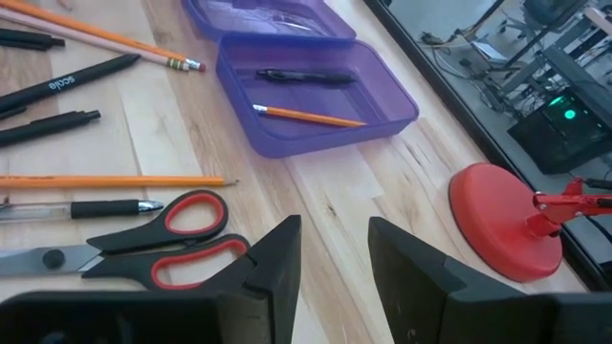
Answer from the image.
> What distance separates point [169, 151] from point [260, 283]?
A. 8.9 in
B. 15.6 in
A. 8.9 in
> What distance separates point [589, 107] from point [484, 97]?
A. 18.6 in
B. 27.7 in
B. 27.7 in
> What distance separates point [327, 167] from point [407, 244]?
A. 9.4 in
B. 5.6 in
A. 9.4 in
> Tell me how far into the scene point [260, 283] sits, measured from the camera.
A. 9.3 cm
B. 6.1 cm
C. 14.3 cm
B. 6.1 cm
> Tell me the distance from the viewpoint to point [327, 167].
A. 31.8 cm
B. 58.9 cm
A. 31.8 cm
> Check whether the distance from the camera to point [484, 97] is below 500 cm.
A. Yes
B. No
A. Yes
